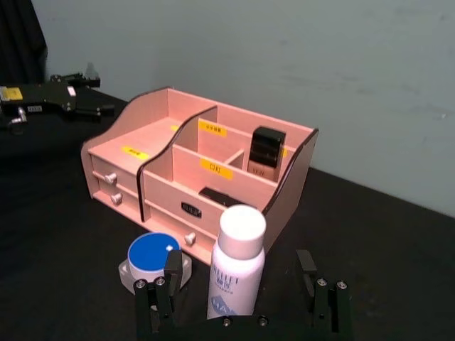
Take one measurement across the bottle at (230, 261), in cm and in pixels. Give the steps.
Actual size ≈ 3.8 cm
Edges: (211, 260), (263, 265)
Apparent size = √((263 − 211)² + (265 − 260)²) = 52 px
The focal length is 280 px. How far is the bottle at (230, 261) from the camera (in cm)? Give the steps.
Depth = focal length × actual size / apparent size = 280 × 3.8 / 52 = 20.5 cm
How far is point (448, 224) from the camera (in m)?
0.441
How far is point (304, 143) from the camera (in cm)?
34.2
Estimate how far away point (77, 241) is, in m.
0.359
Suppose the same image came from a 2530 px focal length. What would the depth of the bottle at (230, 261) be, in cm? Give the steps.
Depth = focal length × actual size / apparent size = 2530 × 3.8 / 52 = 184.9 cm
